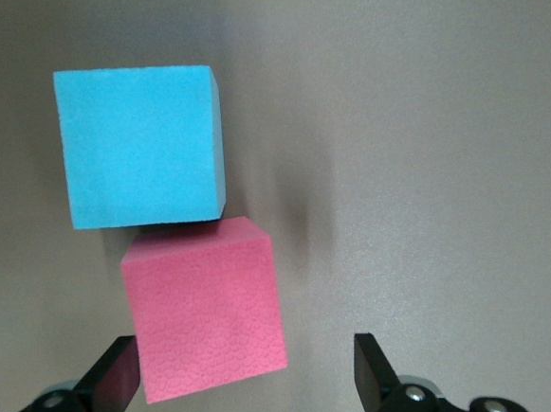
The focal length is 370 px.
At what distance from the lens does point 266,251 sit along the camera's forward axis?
0.481ft

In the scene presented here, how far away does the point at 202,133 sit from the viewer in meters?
0.14

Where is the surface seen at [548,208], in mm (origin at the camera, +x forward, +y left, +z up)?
(205, -153, -2)

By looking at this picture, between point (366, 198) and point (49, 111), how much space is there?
0.18 metres

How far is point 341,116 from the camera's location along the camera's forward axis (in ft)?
0.65

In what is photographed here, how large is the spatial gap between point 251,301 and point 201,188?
4.9cm

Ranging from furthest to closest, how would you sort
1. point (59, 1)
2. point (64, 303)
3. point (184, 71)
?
point (64, 303) > point (59, 1) > point (184, 71)

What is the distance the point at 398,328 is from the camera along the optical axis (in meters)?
0.22

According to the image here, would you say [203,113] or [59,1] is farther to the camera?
[59,1]

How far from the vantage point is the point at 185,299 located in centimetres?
14.3

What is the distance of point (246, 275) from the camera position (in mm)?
146

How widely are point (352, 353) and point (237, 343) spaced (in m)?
0.10

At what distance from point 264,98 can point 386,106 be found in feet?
0.22

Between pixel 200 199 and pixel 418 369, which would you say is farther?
pixel 418 369

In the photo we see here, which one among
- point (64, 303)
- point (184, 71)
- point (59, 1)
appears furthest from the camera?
point (64, 303)

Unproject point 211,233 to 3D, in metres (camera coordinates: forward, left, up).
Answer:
(0.170, 0.029, -0.013)

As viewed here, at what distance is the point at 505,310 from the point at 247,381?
15.8cm

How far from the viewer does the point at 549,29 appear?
19.2 centimetres

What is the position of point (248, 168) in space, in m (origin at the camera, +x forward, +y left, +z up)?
(0.202, 0.015, 0.021)

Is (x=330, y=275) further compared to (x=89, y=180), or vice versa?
(x=330, y=275)

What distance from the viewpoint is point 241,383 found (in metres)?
0.22

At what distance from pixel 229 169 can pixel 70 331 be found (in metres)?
0.14

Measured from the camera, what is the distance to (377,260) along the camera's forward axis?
0.690 ft
